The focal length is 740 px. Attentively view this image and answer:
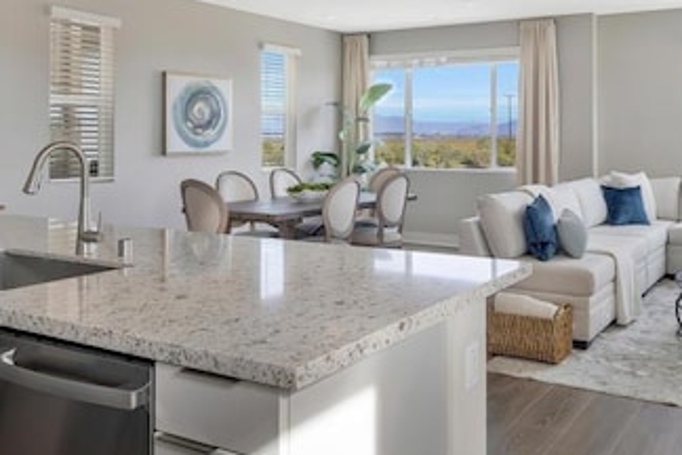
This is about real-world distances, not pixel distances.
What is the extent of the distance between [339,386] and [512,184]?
730 centimetres

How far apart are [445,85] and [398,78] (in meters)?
0.65

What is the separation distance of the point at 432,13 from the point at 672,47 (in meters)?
2.53

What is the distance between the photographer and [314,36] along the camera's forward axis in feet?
29.8

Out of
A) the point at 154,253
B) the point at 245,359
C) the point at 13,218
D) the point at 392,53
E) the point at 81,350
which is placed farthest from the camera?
the point at 392,53

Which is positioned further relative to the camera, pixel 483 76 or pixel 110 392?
pixel 483 76

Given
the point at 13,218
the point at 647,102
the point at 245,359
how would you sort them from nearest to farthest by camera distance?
the point at 245,359, the point at 13,218, the point at 647,102

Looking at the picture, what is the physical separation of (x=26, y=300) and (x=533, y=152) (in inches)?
275

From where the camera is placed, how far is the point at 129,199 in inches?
279

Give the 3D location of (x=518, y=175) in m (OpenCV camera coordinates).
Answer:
(2.01, -0.58, 8.17)

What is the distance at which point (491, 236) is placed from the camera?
187 inches

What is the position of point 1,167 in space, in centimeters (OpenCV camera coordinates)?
(-252, -44, 622)

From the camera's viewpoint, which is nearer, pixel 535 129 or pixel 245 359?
pixel 245 359

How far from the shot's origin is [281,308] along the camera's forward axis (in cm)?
155

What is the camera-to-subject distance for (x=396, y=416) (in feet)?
4.90

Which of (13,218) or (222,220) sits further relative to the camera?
(222,220)

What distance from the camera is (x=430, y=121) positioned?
9.13 metres

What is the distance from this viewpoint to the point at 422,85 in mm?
9147

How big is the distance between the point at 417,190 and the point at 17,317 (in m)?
7.74

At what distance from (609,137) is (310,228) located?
3.52m

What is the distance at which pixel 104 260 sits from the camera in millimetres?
2236

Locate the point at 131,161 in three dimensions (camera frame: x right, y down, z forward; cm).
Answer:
(-181, -58, 710)

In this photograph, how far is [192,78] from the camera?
7.53m
